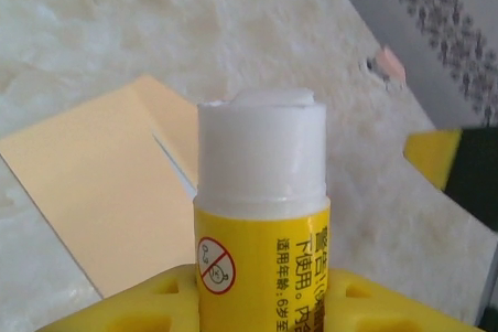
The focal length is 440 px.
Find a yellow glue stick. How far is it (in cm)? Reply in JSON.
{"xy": [261, 203], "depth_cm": 7.0}
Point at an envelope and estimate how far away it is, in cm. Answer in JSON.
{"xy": [95, 169], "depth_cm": 29.9}
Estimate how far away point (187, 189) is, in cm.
33.7
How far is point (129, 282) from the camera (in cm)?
28.1
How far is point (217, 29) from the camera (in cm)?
43.6
